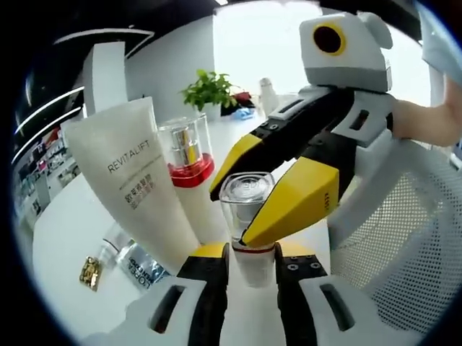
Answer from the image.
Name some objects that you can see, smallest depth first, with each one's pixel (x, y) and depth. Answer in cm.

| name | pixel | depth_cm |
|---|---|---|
| white cosmetic tube | [118, 150] | 5.3 |
| clear bottle | [242, 195] | 7.9 |
| white bottle | [185, 141] | 9.9 |
| white bottle | [268, 99] | 82.6 |
| green potted plant | [211, 90] | 84.1 |
| blue plastic packet | [245, 113] | 87.0 |

